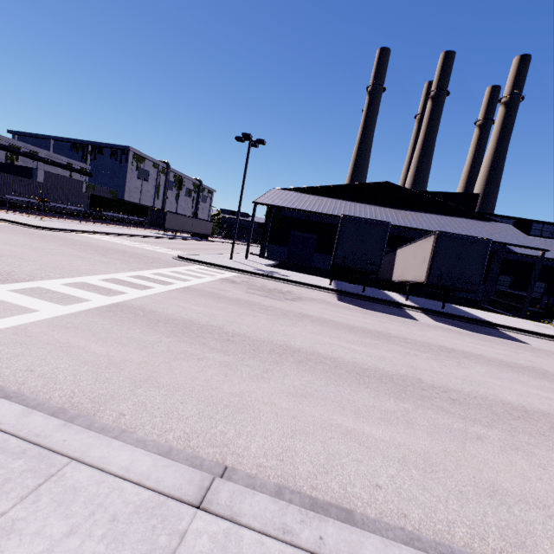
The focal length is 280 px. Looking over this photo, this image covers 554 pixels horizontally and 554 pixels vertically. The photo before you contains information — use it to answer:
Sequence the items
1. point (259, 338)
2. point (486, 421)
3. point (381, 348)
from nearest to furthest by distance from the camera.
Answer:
point (486, 421), point (259, 338), point (381, 348)

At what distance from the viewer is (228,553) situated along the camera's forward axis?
79.4 inches

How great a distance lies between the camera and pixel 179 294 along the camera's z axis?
395 inches

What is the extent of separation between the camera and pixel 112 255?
15812mm

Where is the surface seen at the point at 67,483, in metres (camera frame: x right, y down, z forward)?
(-1.74, 1.71, 2.30)

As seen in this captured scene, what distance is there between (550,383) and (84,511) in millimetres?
11079

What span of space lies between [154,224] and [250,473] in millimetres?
44885

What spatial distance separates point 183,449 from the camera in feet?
10.2

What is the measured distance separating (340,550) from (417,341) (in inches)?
347

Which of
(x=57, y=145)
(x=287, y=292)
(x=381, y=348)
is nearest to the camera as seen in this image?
(x=381, y=348)

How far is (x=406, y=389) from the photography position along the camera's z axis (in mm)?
5844

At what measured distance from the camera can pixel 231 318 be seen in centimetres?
845

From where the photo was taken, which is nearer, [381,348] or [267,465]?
[267,465]

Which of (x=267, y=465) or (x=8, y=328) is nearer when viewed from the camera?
(x=267, y=465)

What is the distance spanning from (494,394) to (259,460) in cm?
618

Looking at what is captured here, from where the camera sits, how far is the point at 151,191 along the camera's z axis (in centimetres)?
6706

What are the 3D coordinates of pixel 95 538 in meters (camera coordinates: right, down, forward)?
(-1.28, 1.85, 1.95)

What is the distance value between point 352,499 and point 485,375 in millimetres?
6747

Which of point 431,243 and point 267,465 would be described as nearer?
point 267,465

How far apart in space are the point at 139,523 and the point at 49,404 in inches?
86.9

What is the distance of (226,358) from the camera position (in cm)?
568

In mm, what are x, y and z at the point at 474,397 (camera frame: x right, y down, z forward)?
(4318, 2636, 6047)

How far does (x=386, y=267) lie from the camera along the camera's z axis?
25797 millimetres
